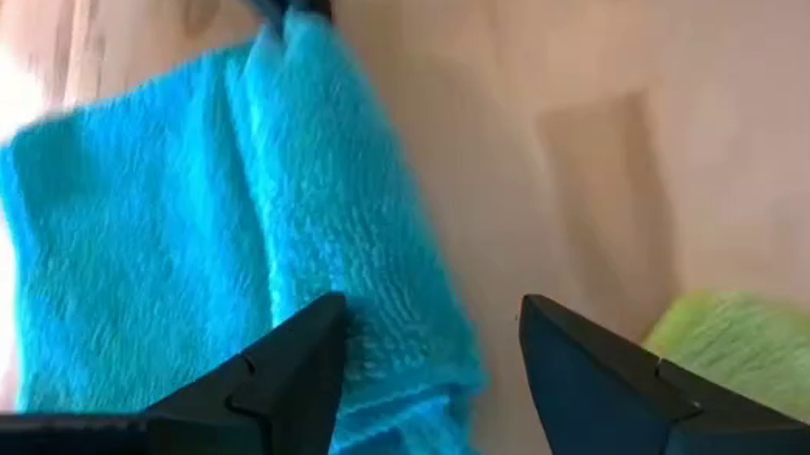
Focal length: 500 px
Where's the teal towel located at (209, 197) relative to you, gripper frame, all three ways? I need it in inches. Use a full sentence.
Measured from the fingertips in the gripper frame, the teal towel located at (209, 197) lies 2.7 inches left, 0.5 inches up and 2.1 inches forward.
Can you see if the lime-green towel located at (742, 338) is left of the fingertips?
no
